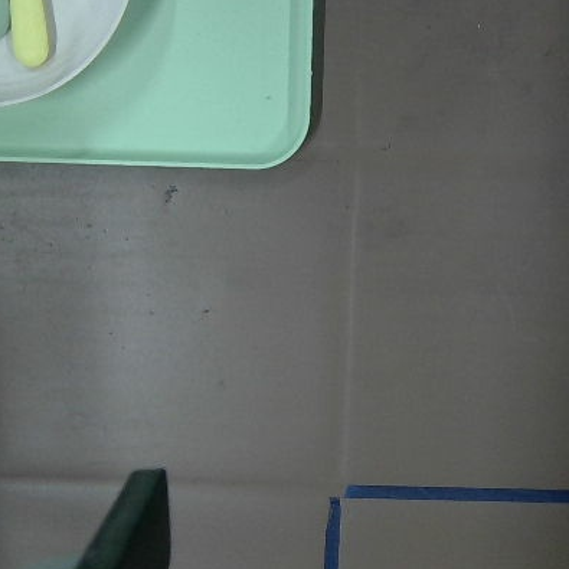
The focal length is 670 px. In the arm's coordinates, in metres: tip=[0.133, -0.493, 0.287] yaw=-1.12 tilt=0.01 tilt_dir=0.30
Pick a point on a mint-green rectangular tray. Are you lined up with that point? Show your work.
Mint-green rectangular tray: pixel (202, 81)
Going straight down, the gripper lands at: (337, 282)
Offset right in the image ≈ -0.083 m
Offset up in the image ≈ 0.132 m
Image right, in the arm's axes = (cos(yaw), sin(yaw)) = (cos(-1.12), sin(-1.12)) = (0.436, -0.900)
Image up, in the arm's axes = (-sin(yaw), cos(yaw)) = (0.900, 0.436)
Move = offset right × image right + offset up × image up = -0.083 × (0.436, -0.900) + 0.132 × (0.900, 0.436) = (0.083, 0.132) m
Target = tip + move = (0.133, -0.493) + (0.083, 0.132) = (0.216, -0.361) m
Length of the move = √(0.083² + 0.132²) = 0.156 m
Lined up (within 0.02 m)? 0.156 ≥ 0.02, so no
